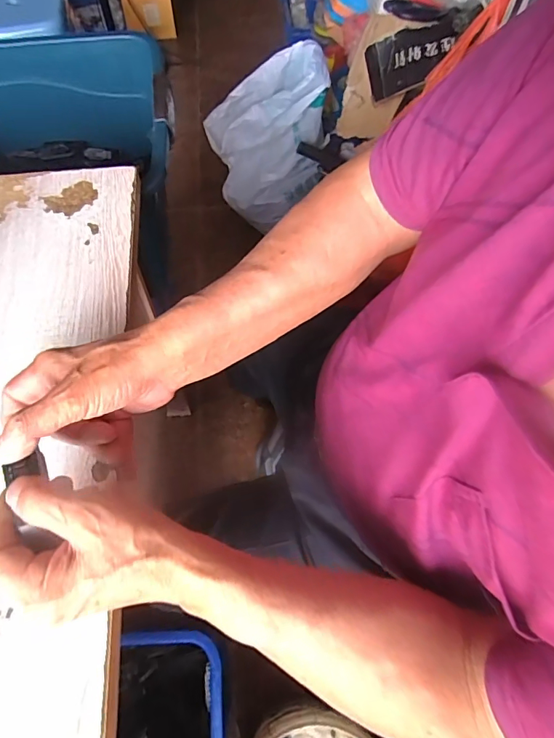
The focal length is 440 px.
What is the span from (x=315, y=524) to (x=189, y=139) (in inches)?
62.11

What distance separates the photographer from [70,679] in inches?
11.87

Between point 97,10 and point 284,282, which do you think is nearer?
point 284,282

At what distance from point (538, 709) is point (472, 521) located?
0.302 feet

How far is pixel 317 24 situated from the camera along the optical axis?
158.9cm

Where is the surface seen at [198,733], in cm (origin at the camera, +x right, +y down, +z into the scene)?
(-15.1, 66.5, 85.9)

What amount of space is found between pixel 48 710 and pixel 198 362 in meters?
0.247

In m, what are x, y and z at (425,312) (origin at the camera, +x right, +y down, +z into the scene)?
(0.095, -0.039, 0.292)

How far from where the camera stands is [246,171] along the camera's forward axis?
1.258 metres

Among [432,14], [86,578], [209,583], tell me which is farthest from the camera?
[432,14]

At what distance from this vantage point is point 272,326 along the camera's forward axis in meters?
0.347

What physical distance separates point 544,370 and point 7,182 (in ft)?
1.804

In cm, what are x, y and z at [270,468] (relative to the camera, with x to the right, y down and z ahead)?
(-2.0, 20.8, 96.9)

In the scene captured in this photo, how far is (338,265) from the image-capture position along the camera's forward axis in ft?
1.128

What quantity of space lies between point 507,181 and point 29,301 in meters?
0.405

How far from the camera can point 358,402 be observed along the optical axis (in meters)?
0.375

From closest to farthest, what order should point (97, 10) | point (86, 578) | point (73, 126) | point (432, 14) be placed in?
point (86, 578) → point (432, 14) → point (73, 126) → point (97, 10)

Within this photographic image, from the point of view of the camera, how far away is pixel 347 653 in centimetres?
29.4

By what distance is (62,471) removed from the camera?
13.90 inches

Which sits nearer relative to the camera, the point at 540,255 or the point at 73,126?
the point at 540,255

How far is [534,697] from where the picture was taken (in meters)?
0.260

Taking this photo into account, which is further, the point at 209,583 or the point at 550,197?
the point at 209,583

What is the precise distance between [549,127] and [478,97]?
0.184 feet
